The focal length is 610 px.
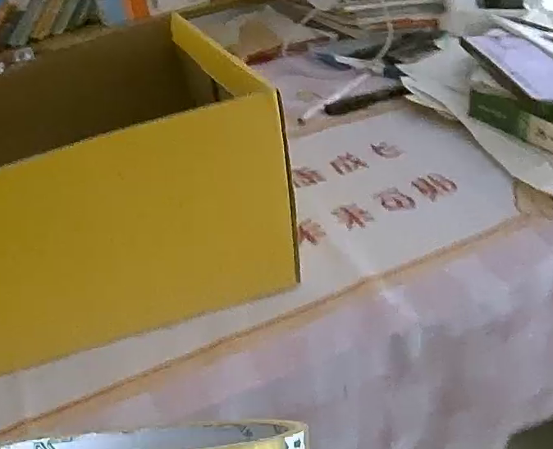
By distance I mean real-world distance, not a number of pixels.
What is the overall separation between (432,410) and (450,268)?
0.09 meters

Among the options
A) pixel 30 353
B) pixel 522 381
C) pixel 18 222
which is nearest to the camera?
pixel 18 222

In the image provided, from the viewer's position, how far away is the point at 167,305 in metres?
0.32

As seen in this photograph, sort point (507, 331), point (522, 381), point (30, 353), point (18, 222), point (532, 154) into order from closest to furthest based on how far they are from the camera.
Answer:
point (18, 222) → point (30, 353) → point (507, 331) → point (522, 381) → point (532, 154)

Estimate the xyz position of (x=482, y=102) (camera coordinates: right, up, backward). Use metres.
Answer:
(0.171, 0.106, -0.483)

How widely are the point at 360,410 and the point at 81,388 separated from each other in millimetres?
154

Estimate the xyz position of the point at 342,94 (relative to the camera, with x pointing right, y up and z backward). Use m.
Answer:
(0.065, 0.124, -0.574)

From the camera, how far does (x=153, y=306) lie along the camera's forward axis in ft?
1.04

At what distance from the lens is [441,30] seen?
68.8cm

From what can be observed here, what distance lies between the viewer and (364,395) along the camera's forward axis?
325mm

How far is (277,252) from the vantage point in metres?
0.33

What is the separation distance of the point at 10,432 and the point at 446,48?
575 mm

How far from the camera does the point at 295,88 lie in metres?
0.60

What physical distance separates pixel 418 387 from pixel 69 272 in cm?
20.6

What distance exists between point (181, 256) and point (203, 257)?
12 millimetres

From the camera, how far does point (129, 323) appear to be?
0.32 m

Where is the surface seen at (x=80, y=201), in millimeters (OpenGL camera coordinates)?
(-89, 12, -272)

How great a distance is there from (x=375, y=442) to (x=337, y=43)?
47.2 cm

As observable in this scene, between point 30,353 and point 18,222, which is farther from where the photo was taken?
point 30,353

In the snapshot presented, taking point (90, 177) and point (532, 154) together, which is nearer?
point (90, 177)

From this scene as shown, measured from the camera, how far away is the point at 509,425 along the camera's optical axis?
0.42 meters

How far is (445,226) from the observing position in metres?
0.39
